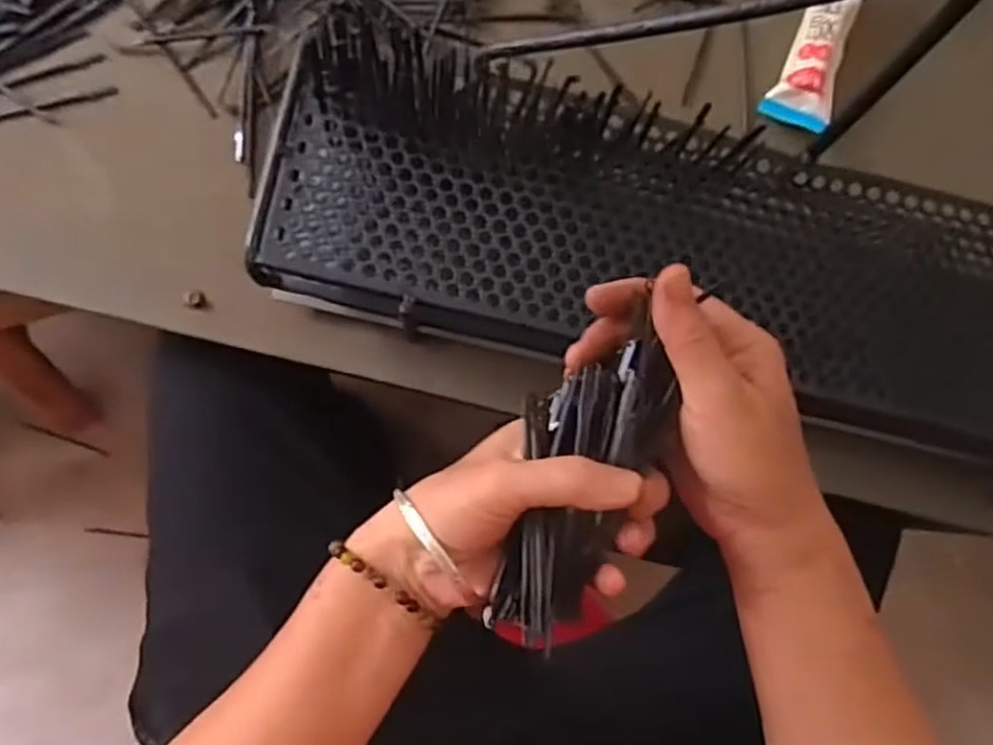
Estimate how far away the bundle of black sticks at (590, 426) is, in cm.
31.4
